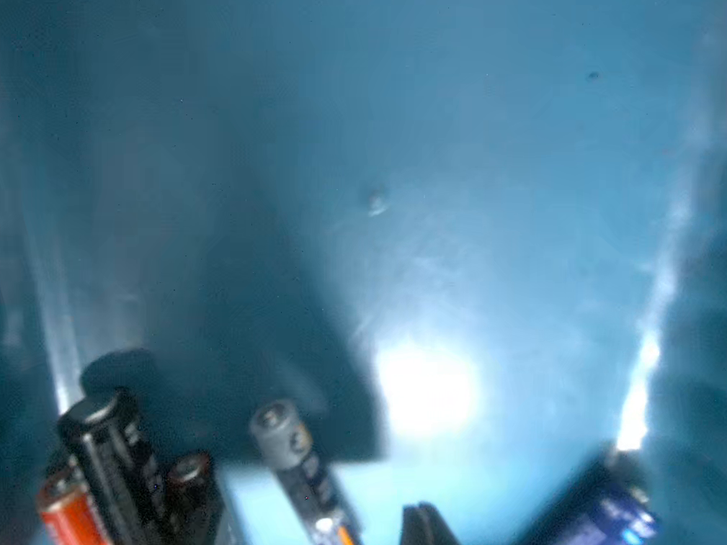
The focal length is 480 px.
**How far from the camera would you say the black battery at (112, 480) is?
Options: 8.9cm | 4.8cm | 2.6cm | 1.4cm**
8.9cm

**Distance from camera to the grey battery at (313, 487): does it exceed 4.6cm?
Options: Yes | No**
Yes

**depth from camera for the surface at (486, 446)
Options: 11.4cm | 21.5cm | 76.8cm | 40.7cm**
11.4cm

